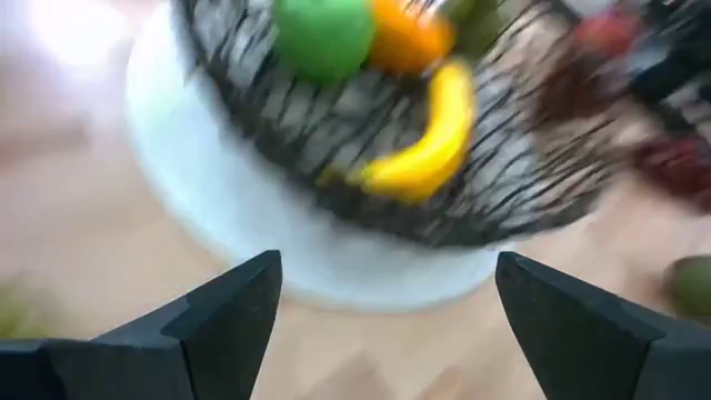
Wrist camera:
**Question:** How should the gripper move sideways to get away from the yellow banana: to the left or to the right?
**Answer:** Left.

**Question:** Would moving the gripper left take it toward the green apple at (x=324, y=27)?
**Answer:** Yes.

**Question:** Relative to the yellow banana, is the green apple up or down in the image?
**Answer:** Up.

